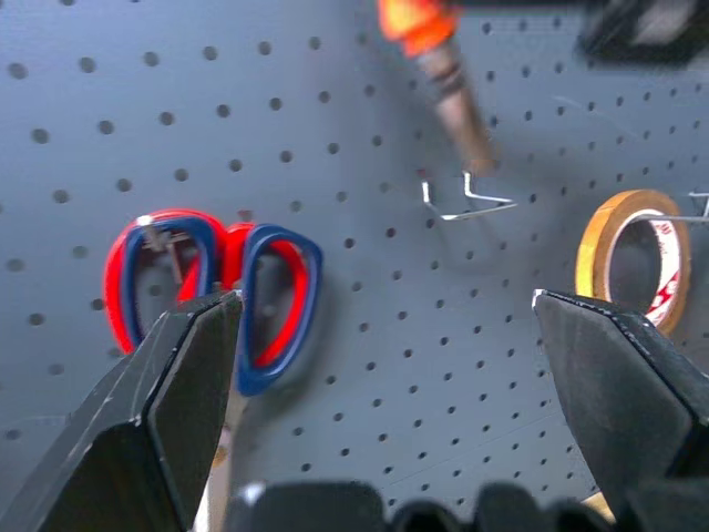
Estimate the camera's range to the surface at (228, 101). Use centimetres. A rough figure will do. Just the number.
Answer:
20
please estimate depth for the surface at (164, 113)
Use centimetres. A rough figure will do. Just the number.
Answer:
19
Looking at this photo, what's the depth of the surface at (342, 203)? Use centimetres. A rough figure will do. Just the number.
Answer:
22
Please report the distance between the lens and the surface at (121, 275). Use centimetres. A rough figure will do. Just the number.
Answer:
18
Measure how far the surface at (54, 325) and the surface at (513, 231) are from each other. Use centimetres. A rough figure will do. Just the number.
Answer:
24
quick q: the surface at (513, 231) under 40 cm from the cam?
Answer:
yes
